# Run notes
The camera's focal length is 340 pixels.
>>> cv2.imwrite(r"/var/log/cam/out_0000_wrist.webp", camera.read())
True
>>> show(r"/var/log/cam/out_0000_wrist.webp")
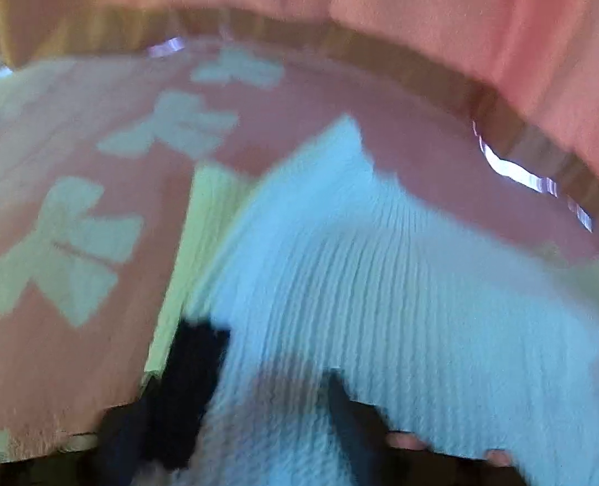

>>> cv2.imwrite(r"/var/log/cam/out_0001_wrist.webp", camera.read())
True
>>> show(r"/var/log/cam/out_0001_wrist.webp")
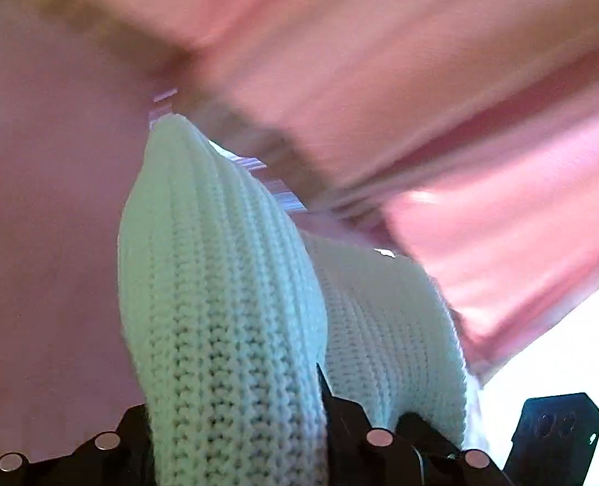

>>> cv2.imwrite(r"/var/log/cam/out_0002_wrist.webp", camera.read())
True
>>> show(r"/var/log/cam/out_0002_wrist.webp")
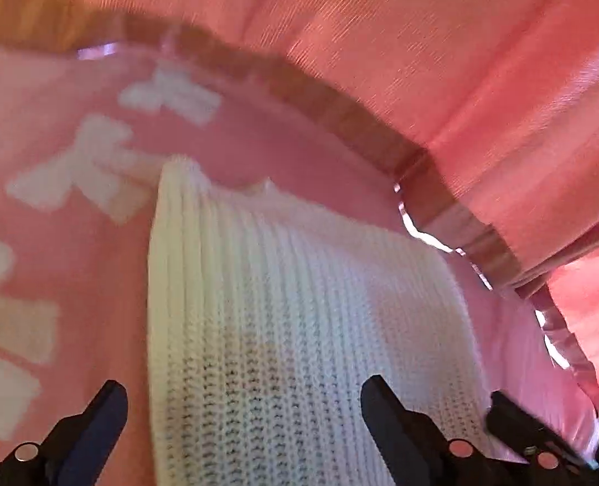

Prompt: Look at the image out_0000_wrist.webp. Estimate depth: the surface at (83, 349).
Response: The surface at (83, 349) sits about 12.9cm away.

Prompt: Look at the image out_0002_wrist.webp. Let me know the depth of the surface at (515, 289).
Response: The depth is 63.5cm.

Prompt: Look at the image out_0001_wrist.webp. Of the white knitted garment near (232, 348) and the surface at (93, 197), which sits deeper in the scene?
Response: My answer is the surface at (93, 197).

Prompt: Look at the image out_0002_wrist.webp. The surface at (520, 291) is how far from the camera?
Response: 63.0cm from the camera.

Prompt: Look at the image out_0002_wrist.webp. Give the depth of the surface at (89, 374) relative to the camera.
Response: Around 13.0cm.

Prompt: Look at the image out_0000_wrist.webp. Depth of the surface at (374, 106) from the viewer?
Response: Its depth is about 36.1cm.

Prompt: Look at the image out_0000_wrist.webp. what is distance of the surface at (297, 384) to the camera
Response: 13.0cm from the camera.

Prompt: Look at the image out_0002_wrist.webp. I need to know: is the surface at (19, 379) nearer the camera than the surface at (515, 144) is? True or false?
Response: True.

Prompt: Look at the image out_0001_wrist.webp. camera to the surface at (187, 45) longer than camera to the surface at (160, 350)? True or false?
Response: True.

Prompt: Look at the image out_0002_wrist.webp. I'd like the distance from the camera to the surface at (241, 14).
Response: Maybe 27.1cm.

